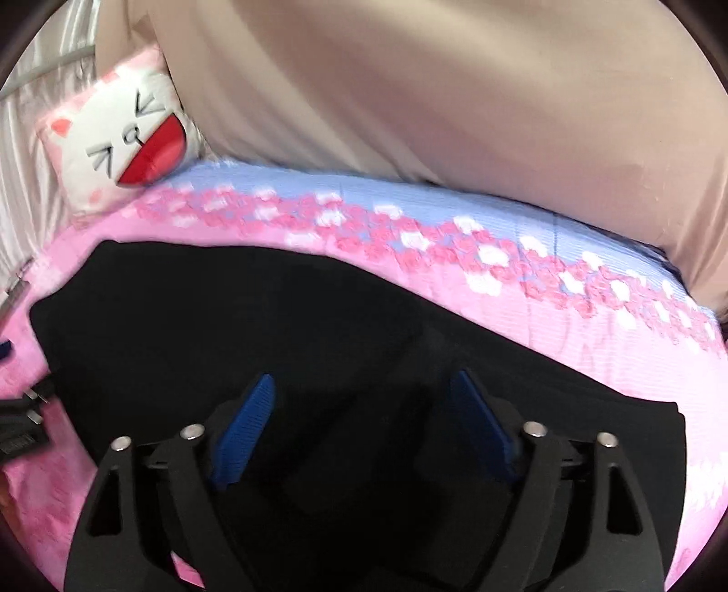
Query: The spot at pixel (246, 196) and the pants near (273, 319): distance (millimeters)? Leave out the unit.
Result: 218
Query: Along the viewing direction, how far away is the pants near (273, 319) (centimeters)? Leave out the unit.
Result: 18.3
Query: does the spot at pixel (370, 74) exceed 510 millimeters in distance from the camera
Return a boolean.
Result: False
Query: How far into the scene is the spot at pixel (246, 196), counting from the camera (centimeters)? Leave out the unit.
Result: 31.9
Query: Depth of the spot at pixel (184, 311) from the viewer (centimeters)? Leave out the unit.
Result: 17.9
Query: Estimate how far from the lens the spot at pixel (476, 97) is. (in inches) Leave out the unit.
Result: 7.8
